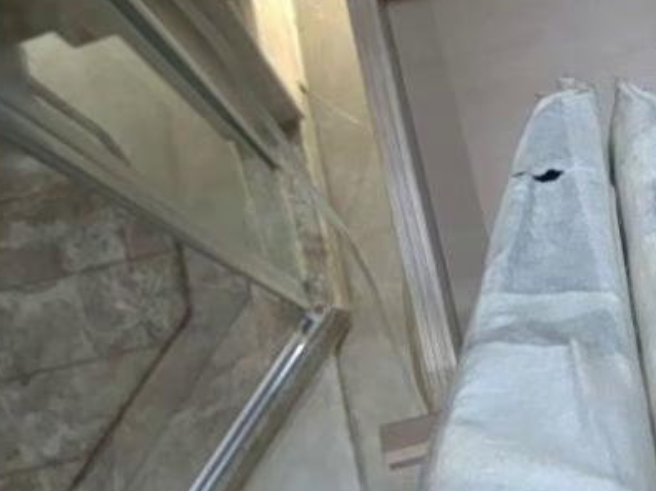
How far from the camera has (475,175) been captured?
2.257ft

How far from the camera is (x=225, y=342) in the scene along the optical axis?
91.9 centimetres

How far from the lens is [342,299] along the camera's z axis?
91.9cm

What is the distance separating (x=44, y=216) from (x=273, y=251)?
25.6 centimetres

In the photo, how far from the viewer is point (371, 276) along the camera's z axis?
3.099ft

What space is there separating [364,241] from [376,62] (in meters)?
0.375

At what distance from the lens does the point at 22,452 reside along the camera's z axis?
3.054ft

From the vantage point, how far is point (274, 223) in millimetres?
860

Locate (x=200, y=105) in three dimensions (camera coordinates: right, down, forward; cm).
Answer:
(-7.8, -8.9, 70.5)

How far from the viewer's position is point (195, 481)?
89.4 cm

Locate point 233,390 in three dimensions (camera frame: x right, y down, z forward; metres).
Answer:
(-0.071, 0.118, 0.906)

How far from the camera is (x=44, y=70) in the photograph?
0.436 metres

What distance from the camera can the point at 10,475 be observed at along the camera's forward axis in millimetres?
929

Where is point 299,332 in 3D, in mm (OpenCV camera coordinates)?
(-18, 72, 903)
